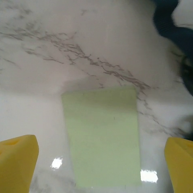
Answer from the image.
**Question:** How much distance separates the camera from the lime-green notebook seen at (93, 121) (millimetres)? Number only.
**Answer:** 118

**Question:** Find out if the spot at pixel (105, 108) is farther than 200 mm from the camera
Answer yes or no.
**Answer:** No.

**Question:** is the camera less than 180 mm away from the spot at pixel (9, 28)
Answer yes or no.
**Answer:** Yes.

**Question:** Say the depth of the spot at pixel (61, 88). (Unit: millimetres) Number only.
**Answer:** 114

